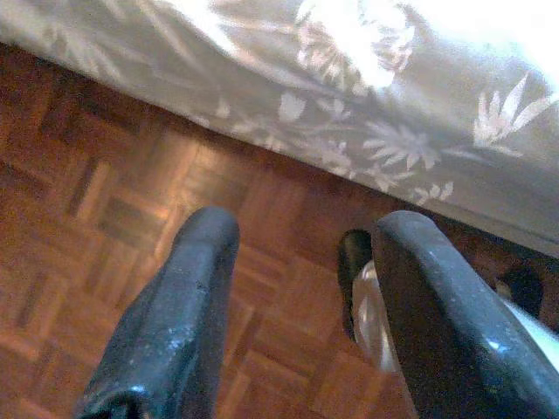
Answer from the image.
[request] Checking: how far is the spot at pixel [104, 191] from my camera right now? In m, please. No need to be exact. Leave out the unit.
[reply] 0.71
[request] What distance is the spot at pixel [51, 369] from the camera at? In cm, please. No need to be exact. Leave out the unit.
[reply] 72
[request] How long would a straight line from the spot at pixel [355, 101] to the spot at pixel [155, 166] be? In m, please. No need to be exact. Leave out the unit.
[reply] 0.51
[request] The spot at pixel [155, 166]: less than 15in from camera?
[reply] nope
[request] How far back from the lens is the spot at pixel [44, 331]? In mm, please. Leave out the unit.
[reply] 721
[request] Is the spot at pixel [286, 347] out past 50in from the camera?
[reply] nope
